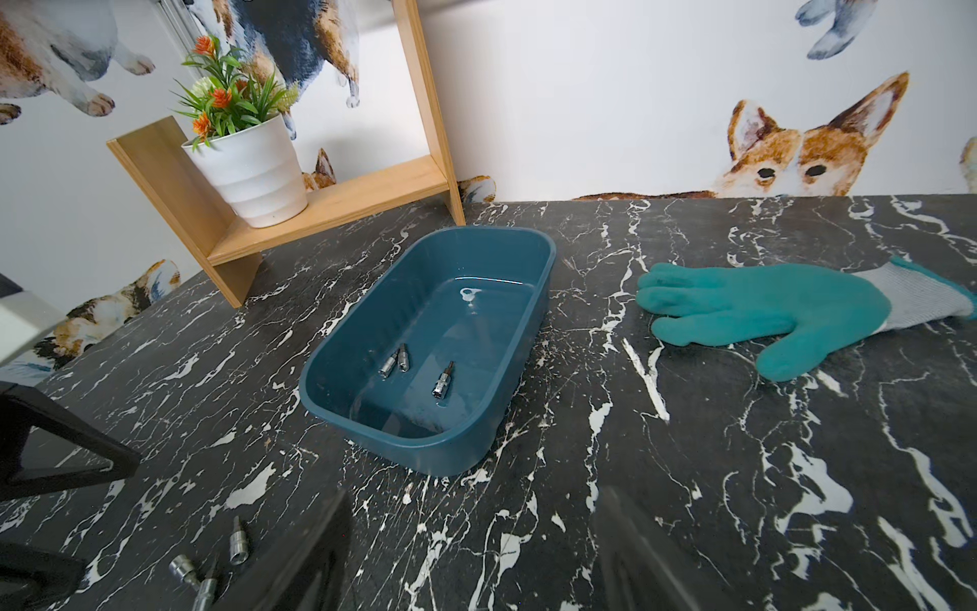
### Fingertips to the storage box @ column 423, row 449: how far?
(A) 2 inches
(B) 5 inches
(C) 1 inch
B

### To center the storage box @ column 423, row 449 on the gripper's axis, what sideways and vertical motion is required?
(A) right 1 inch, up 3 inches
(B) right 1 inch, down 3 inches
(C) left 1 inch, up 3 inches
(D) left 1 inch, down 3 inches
D

